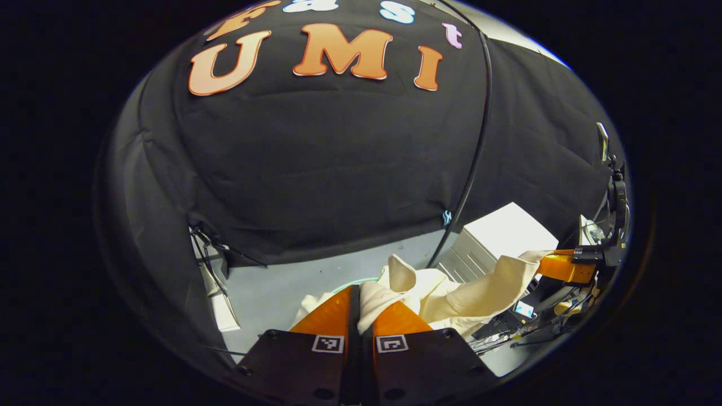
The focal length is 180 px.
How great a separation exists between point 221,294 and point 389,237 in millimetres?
1115

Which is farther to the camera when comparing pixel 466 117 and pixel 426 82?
pixel 466 117

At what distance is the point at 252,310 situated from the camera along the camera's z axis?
2.136ft

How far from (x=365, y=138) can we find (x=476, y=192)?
906 millimetres

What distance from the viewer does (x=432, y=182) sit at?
36.53 inches

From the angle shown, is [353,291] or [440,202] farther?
[440,202]

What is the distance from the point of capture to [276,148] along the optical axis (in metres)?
0.57

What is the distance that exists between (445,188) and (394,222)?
39.0cm

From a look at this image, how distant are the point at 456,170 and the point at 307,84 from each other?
884mm

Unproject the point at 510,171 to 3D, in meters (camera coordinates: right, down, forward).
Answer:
(1.152, -0.298, 0.998)

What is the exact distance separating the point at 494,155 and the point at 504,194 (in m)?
0.48

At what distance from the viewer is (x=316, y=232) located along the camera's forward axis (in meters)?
0.97

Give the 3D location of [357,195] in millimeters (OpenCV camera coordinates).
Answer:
(-14, -52, 872)

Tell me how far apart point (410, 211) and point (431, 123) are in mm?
580

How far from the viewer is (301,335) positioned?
6.3 centimetres

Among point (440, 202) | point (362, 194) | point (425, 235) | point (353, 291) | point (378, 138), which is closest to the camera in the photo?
point (353, 291)

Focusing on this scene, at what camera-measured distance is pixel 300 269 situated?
0.95 meters

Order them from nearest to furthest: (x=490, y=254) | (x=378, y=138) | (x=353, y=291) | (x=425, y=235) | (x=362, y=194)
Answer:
1. (x=353, y=291)
2. (x=490, y=254)
3. (x=378, y=138)
4. (x=362, y=194)
5. (x=425, y=235)

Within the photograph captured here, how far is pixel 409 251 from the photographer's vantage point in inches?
44.54

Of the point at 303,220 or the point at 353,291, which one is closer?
the point at 353,291

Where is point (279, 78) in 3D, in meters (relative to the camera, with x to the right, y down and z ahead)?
(-0.252, -0.452, 0.383)

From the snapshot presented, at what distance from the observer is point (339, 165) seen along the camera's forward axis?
0.73 meters

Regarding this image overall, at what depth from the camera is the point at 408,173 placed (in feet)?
2.80
